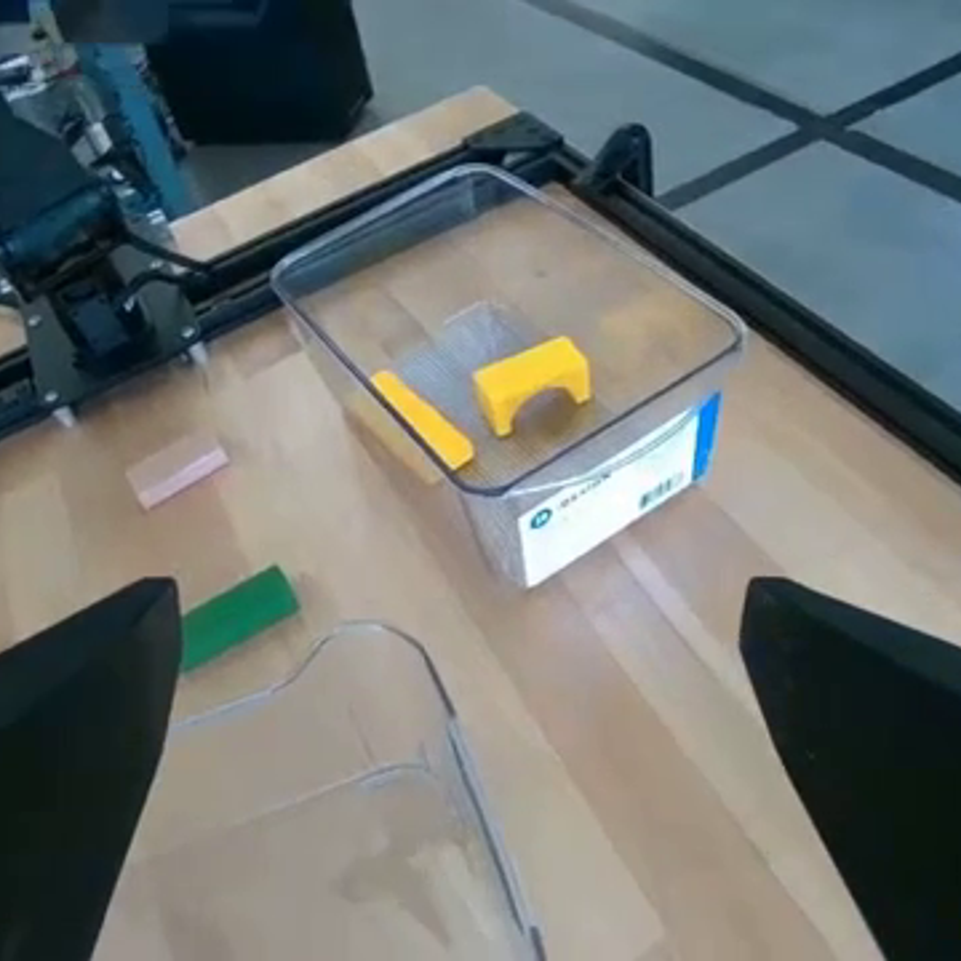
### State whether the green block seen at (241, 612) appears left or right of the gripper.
left

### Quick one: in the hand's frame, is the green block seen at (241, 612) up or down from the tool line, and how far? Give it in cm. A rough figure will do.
down by 18 cm

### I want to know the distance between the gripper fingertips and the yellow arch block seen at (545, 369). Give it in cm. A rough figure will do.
about 41 cm

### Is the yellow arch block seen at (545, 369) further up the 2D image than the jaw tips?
yes

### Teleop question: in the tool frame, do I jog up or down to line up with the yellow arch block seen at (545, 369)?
down

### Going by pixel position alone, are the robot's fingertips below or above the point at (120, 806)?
above

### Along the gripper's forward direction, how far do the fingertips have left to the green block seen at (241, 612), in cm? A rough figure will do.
about 31 cm

